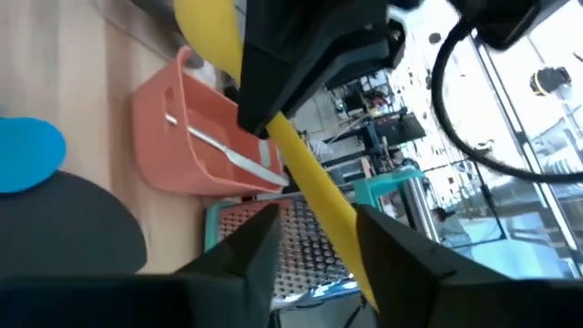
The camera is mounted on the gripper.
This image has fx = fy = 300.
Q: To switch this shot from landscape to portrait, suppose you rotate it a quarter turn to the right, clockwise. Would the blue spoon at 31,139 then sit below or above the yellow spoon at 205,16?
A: above
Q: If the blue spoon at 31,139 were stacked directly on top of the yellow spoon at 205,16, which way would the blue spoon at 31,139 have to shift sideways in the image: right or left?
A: right
